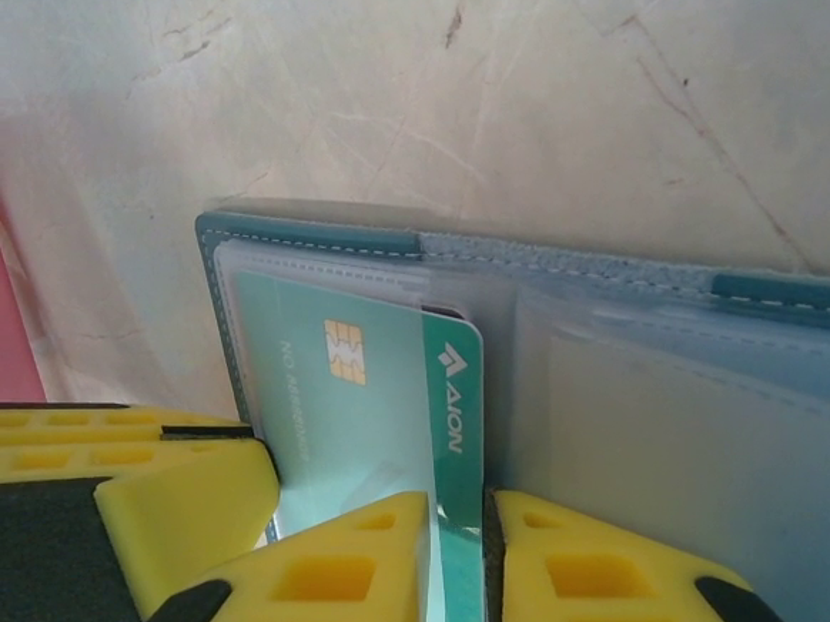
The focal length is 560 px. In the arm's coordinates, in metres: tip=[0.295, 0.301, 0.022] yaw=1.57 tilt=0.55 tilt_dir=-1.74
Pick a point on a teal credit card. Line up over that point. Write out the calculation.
Teal credit card: at (362, 388)
Where the gripper would land: (459, 519)
Gap right in the image: about -0.018 m
Gap up in the image: about 0.019 m
Image right, in the arm's axes = (cos(yaw), sin(yaw)) = (cos(1.57), sin(1.57)) = (0.001, 1.000)
Image up, in the arm's axes = (-sin(yaw), cos(yaw)) = (-1.000, 0.001)
Move = gap right * image right + gap up * image up = -0.018 * (0.001, 1.000) + 0.019 * (-1.000, 0.001) = (-0.019, -0.018) m
New position = tip + move = (0.295, 0.301) + (-0.019, -0.018) = (0.276, 0.283) m
Distance to move = sqrt((-0.019)^2 + (-0.018)^2) = 0.026 m
Lined up before moving (within 0.02 m)? 0.026 >= 0.02, so no
